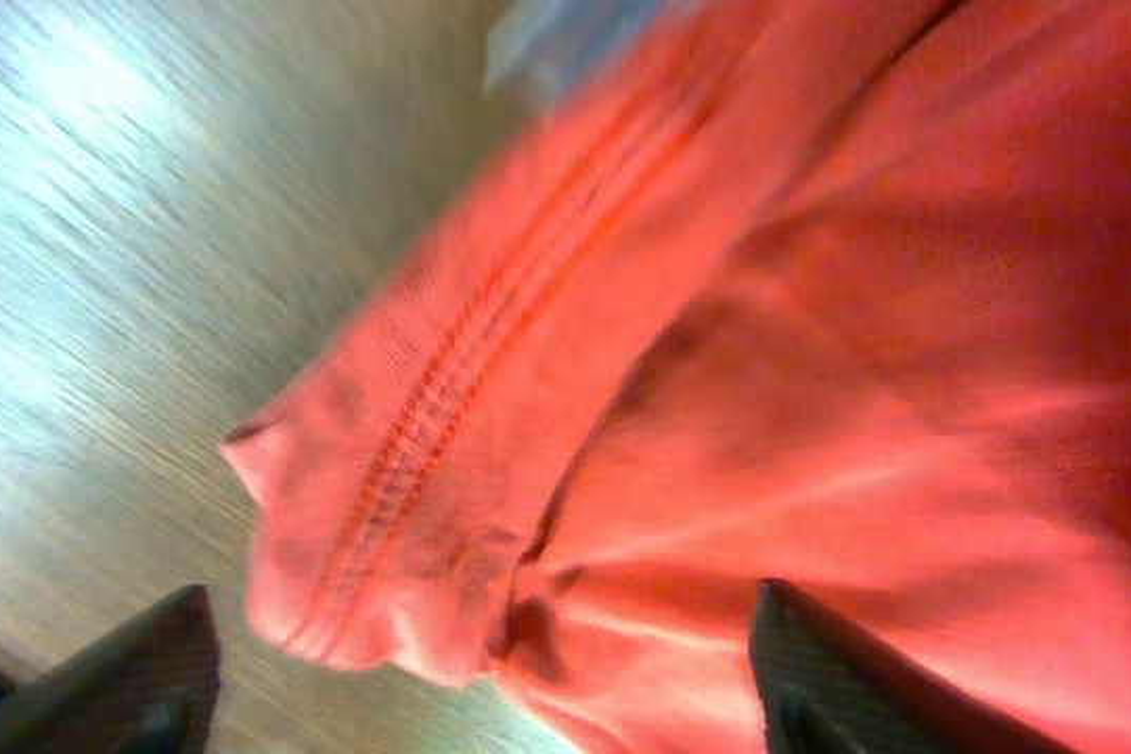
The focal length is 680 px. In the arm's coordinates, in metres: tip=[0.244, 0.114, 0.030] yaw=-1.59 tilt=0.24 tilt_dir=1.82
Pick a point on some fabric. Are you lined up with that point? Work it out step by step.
Fabric: pixel (750, 352)
Going straight down, the gripper lands at: (535, 458)
Gap right in the image ≈ 0.034 m
Gap up in the image ≈ 0.027 m
Image right, in the arm's axes = (cos(yaw), sin(yaw)) = (cos(-1.59), sin(-1.59)) = (-0.019, -1.000)
Image up, in the arm's axes = (-sin(yaw), cos(yaw)) = (1.000, -0.019)
Move = gap right · image right + gap up · image up = 0.034 · (-0.019, -1.000) + 0.027 · (1.000, -0.019) = (0.026, -0.035) m
New position = tip + move = (0.244, 0.114) + (0.026, -0.035) = (0.270, 0.079) m
Distance to move = √(0.026² + (-0.035)²) = 0.044 m
Lined up (within 0.02 m)? 0.044 ≥ 0.02, so no
